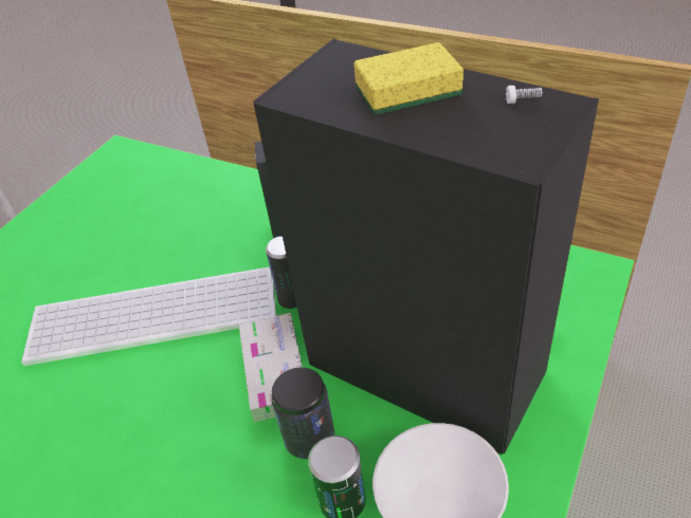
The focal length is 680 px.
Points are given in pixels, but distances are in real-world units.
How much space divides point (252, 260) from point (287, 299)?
16.0 centimetres

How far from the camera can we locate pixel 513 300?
0.75 meters

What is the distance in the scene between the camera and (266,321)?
1153 millimetres

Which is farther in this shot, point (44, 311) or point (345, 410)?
point (44, 311)

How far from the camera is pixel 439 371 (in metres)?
0.92

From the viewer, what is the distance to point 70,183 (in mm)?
1553

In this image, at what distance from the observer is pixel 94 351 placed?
46.37 inches

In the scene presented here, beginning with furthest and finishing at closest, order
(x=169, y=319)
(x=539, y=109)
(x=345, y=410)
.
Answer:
(x=169, y=319)
(x=345, y=410)
(x=539, y=109)

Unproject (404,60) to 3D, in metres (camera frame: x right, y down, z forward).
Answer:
(0.066, -0.221, 0.755)

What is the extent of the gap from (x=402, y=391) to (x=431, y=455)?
0.10 metres

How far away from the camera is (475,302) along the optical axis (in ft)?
2.58

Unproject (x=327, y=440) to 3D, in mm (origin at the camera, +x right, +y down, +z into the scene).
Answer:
(-23, 235, 879)

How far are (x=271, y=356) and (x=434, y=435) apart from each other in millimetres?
297

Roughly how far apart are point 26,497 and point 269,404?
0.37 m

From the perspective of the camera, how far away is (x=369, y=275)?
0.87 m

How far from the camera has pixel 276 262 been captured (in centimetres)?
113.1

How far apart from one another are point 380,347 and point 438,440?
0.16 meters

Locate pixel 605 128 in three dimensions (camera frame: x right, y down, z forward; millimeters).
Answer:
(553, -277, 1419)

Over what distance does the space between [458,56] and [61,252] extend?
3.030 feet

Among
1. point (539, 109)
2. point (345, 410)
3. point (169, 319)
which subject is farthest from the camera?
point (169, 319)

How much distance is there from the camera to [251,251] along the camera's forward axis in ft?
4.38
